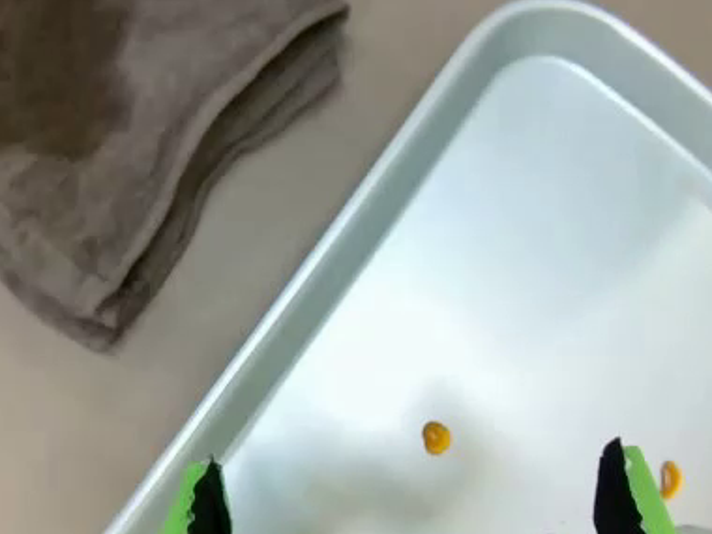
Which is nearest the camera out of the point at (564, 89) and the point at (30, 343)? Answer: the point at (30, 343)
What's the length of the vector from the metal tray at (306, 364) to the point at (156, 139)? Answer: Straight line: 9.6 cm.
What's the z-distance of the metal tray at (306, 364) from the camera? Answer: Depth: 24.5 cm.
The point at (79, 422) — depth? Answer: Approximately 23.3 cm.
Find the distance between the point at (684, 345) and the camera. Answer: Close to 26.1 cm.
